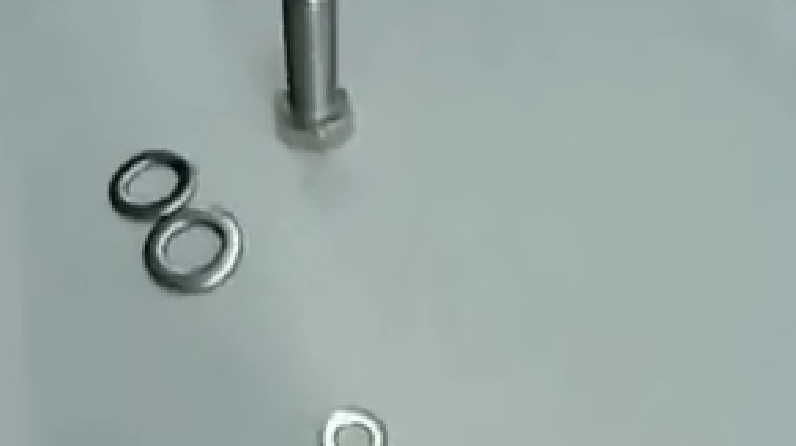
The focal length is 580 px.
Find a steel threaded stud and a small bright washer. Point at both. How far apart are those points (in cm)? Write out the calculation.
Steel threaded stud: at (313, 61), depth ~ 20.0 cm
Small bright washer: at (354, 439), depth ~ 17.2 cm
Offset across the image ~ 13.0 cm
Depth offset = 20.0 - 17.2 = 2.8 cm
Distance = sqrt(offset across the image**2 + depth offset**2) = sqrt(13.0**2 + 2.8**2) = 13.3 cm
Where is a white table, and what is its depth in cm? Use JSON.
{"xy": [720, 269], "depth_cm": 20.1}
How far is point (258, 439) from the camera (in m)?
0.173
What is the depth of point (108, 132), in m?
0.243
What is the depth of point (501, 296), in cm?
19.7
